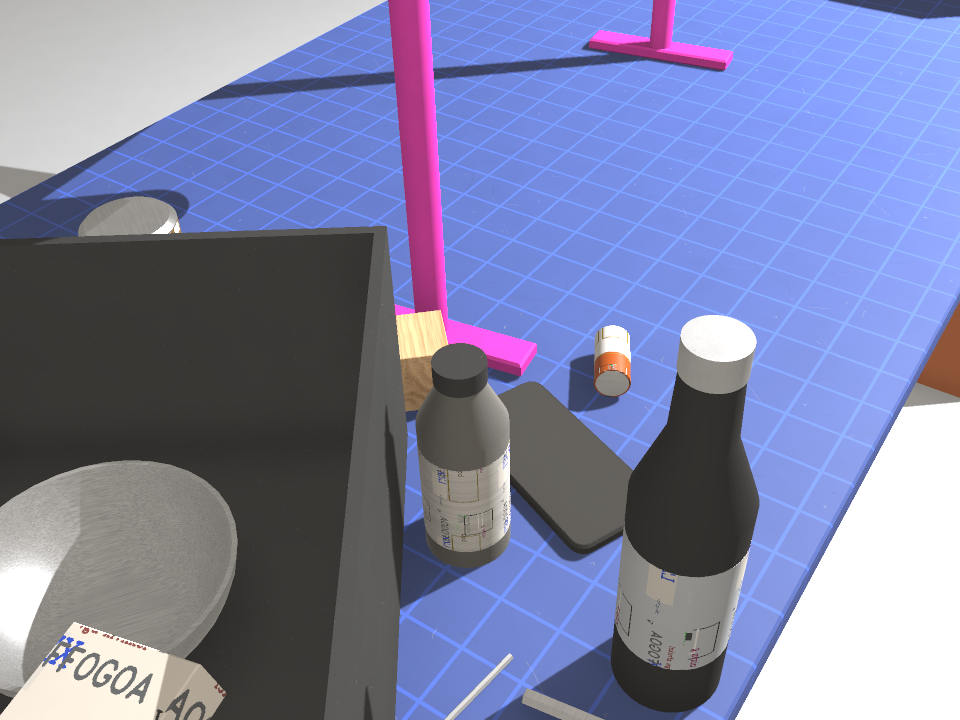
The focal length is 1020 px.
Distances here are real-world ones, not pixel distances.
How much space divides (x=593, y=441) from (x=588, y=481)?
37mm

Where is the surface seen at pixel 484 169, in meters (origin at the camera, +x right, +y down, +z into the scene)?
(0.004, -0.182, 0.973)

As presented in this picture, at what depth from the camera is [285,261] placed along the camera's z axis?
23.51 inches

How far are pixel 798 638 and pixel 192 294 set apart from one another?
3.307ft

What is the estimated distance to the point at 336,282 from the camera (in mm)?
608

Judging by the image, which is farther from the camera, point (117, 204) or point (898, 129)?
point (898, 129)

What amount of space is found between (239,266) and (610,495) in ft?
0.880

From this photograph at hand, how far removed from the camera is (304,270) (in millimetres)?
602

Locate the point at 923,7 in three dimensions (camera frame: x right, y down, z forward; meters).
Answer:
(0.543, -0.431, 1.243)

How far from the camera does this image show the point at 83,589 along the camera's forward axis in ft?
1.963

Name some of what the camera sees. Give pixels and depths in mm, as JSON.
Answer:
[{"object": "bowl", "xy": [112, 561], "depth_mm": 611}, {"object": "battery", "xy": [612, 361], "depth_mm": 714}]

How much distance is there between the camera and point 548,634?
57.5 cm

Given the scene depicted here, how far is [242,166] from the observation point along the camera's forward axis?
99.0 centimetres

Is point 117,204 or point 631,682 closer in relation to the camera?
point 631,682

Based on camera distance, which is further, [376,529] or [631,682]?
[631,682]

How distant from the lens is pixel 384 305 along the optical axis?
56.0 centimetres

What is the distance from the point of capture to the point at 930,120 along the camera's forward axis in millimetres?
1024

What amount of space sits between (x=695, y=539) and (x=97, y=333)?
15.35 inches
